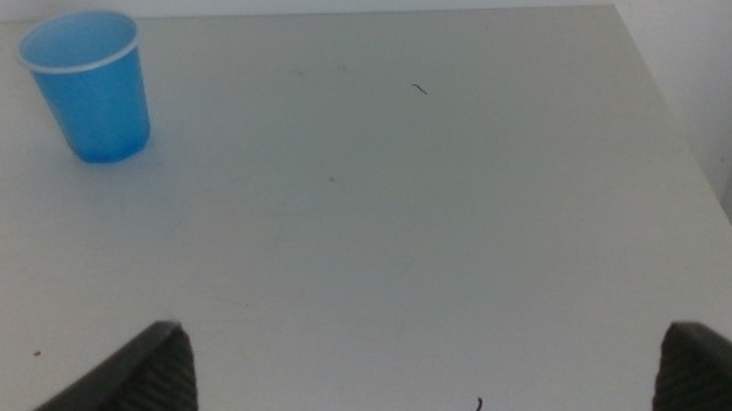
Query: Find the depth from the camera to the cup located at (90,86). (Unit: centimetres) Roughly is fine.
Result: 45 centimetres.
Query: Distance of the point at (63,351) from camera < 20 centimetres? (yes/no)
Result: No.
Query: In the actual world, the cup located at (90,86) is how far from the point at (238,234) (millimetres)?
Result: 123 millimetres.
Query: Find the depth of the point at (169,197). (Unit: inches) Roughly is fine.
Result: 18 inches.
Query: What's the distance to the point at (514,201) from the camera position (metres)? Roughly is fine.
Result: 0.45 metres.
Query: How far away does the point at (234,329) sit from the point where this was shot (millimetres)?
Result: 389 millimetres.
